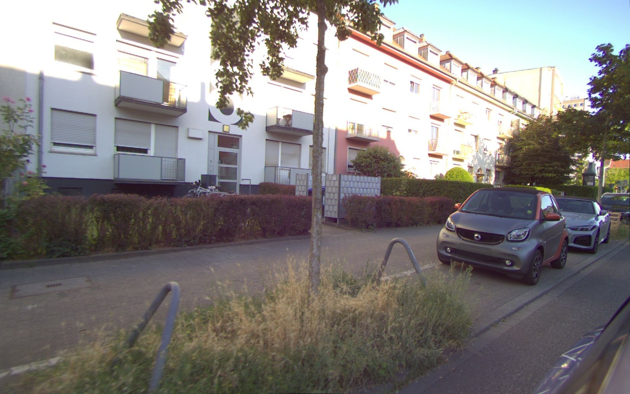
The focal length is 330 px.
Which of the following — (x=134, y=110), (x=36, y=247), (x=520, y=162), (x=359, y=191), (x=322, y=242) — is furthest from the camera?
(x=520, y=162)

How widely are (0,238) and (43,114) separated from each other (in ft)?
26.2

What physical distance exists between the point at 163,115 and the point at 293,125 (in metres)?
5.90

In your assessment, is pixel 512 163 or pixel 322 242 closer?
pixel 322 242

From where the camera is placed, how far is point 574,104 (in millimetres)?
13625

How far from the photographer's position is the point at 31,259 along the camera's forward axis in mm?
4968

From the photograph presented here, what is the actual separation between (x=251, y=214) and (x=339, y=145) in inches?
506

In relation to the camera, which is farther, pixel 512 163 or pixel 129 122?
pixel 512 163

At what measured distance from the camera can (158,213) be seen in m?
6.06

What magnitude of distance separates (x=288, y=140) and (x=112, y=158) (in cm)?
812

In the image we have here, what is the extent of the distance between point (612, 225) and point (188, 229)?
40.6 ft

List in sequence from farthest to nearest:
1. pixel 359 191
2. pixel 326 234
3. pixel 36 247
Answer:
pixel 359 191 > pixel 326 234 > pixel 36 247

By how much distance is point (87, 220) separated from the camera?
545 centimetres

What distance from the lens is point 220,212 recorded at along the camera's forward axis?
678cm

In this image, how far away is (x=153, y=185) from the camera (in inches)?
512

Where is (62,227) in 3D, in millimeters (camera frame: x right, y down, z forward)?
(-4000, 524, 5243)

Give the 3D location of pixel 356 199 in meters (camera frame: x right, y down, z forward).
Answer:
(1.43, 0.19, 10.11)

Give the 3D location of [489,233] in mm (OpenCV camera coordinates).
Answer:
(3129, 678, 5695)

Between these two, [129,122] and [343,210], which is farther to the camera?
[129,122]

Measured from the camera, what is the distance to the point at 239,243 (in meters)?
7.16

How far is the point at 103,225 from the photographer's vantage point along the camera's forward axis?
5.63 meters

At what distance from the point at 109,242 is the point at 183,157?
7348 mm

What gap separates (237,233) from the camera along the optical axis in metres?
7.41
